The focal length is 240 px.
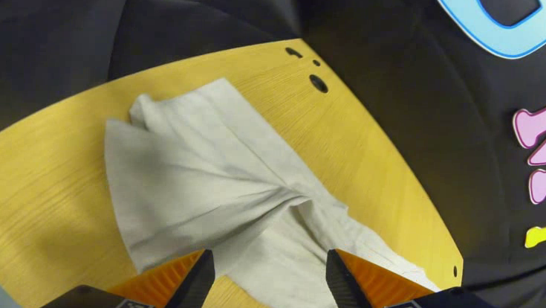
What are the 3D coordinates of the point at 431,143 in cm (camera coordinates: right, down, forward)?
(41.9, -2.7, 52.6)

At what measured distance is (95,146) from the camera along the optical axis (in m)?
0.161

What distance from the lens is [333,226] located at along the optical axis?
0.261 meters

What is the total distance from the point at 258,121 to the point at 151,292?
0.800 ft

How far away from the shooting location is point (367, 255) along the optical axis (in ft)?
0.958

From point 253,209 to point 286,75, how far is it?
0.976 ft

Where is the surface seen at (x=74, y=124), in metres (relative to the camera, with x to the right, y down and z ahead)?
(-0.175, -0.028, 0.154)

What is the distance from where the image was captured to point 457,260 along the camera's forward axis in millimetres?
617

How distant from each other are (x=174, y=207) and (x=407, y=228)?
1.515 ft

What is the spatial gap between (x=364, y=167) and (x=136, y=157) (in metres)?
0.375

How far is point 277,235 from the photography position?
222mm

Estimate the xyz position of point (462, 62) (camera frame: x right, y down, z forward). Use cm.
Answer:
(40.1, -21.6, 34.6)

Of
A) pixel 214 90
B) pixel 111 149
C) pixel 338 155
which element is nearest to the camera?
pixel 111 149

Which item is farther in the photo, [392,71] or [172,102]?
[392,71]

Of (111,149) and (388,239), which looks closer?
(111,149)

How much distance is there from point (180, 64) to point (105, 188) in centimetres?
19.5

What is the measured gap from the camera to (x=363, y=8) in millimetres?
396

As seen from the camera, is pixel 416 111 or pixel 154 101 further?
pixel 416 111

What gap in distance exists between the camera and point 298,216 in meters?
0.247

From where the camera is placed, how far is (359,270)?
0.104 metres

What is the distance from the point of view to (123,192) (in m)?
0.160

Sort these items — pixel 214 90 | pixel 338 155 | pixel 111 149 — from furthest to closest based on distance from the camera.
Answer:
pixel 338 155
pixel 214 90
pixel 111 149

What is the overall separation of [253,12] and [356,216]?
0.535m
